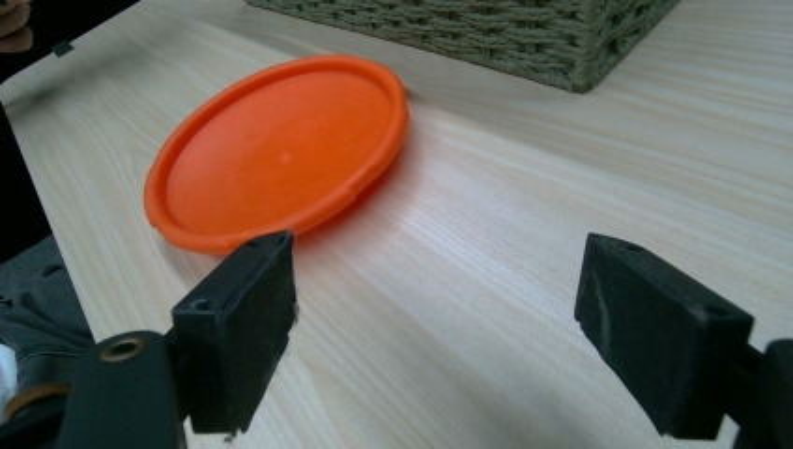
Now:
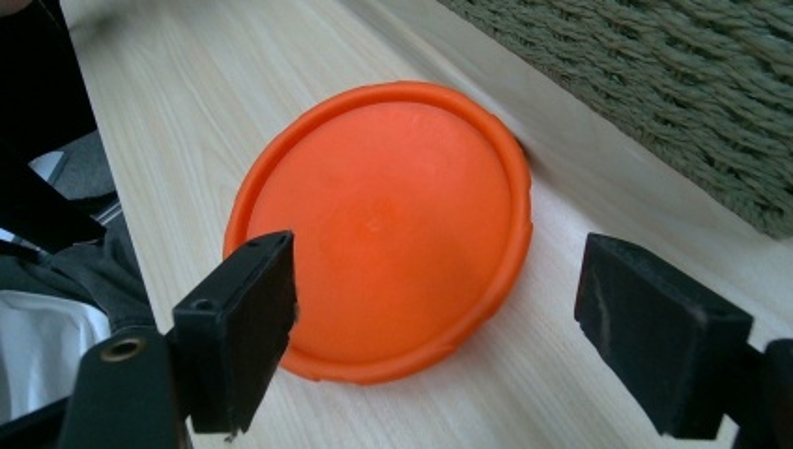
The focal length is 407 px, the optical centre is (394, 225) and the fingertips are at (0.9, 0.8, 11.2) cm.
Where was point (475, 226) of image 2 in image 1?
[366, 132]
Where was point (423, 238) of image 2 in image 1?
[327, 154]
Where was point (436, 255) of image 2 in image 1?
[338, 161]
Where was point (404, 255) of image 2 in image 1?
[312, 169]
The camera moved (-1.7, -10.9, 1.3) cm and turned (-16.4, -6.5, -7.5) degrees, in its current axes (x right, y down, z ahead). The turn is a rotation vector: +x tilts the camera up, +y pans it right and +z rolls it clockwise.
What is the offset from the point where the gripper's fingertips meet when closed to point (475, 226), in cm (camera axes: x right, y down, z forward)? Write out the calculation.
Match in image 1: (366, 132)
Lens distortion: small
With the camera's turn undone = (366, 132) rotated by (16.4, 6.5, 7.5) degrees = (434, -3)
Disparity in y = -3 - 226 = -229 px
Pixels from centre = -3 - 225 = -228 px
Depth = (focal length * move down - pixels from centre * move ahead) / disparity = (407 * (-10.9) - (-228) * 1.3) / (-229) = (-4436.3 - (-296.4)) / (-229) = -4139.9 / (-229) = 18.1 cm
Right of the camera = (x - centre x) * depth / focal length = (475 - 394) * 18.1 / 407 = 3.6 cm
Down from the camera = (y - centre y) * depth / focal length = (226 - 225) * 18.1 / 407 = 0.0 cm
From the fingertips = (right, down, depth) - fingertips = (3.6, 0.0, 18.1) - (0.9, 0.8, 11.2) = (2.7, -0.8, 6.9) cm
Between the fingers? no
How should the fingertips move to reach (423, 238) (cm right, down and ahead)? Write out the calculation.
Match in image 1: (327, 154)
Lens distortion: small
With the camera's turn undone = (327, 154) rotated by (16.4, 6.5, 7.5) degrees = (388, 20)
Disparity in y = 20 - 238 = -218 px
Pixels from centre = 20 - 225 = -205 px
Depth = (focal length * move down - pixels from centre * move ahead) / disparity = (407 * (-10.9) - (-205) * 1.3) / (-218) = (-4436.3 - (-266.5)) / (-218) = -4169.8 / (-218) = 19.1 cm
Right of the camera = (x - centre x) * depth / focal length = (423 - 394) * 19.1 / 407 = 1.4 cm
Down from the camera = (y - centre y) * depth / focal length = (238 - 225) * 19.1 / 407 = 0.6 cm
From the fingertips = (right, down, depth) - fingertips = (1.4, 0.6, 19.1) - (0.9, 0.8, 11.2) = (0.5, -0.2, 7.9) cm
Between the fingers? no
